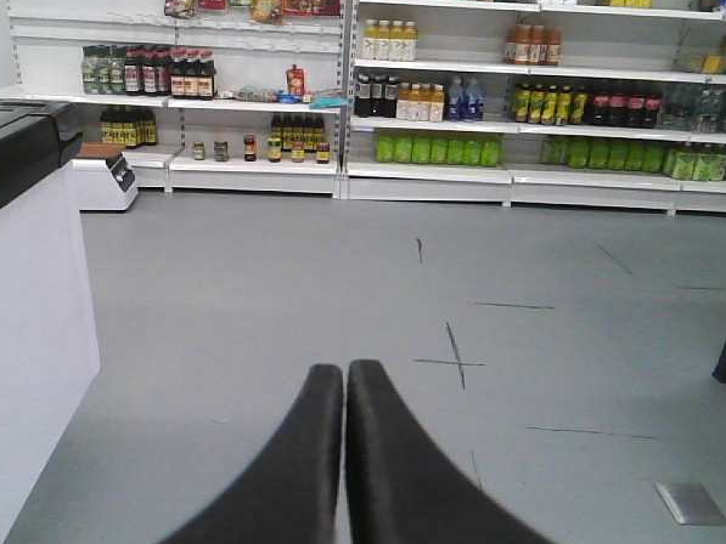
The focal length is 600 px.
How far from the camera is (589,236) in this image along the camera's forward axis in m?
2.944

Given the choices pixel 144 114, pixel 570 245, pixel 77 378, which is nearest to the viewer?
pixel 77 378

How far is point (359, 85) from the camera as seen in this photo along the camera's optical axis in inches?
125.38

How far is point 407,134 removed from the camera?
131.06 inches

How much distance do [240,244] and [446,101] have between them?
1441 millimetres

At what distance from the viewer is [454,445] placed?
1.520m

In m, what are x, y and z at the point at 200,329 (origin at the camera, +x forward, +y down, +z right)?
(1.935, 0.187, -0.526)

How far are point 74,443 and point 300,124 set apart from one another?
2.324 m

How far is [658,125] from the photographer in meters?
3.434

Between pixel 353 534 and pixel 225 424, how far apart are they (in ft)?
4.954

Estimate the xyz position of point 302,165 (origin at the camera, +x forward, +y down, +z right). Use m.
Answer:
(3.244, -0.578, -0.331)

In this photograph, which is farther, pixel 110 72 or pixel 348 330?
pixel 110 72

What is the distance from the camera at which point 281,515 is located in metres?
0.082

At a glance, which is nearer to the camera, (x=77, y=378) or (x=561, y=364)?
(x=77, y=378)

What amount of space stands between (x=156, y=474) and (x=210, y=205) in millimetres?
1857

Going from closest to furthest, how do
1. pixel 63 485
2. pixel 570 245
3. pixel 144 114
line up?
pixel 63 485 → pixel 570 245 → pixel 144 114

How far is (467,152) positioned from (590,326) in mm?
1524

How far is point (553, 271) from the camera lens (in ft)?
8.294

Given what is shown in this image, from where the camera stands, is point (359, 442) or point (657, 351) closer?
point (359, 442)

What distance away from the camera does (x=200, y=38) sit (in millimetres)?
3260

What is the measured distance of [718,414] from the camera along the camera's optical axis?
5.612 ft

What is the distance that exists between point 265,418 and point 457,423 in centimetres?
49.9

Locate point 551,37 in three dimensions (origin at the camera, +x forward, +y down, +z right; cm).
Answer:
(316.5, -123.3, 98.5)
